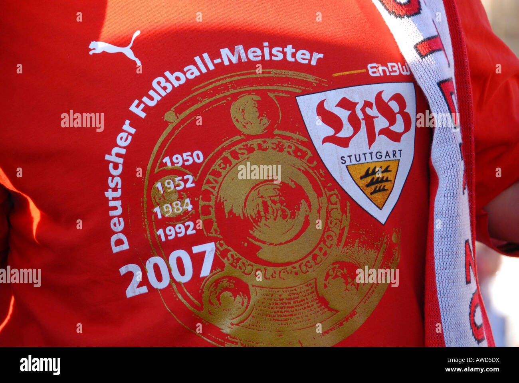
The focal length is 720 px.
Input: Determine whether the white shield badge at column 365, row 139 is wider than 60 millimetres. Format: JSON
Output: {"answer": true}
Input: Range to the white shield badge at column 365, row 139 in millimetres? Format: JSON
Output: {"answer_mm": 784}
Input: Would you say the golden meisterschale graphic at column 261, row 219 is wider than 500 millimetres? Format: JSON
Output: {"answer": false}
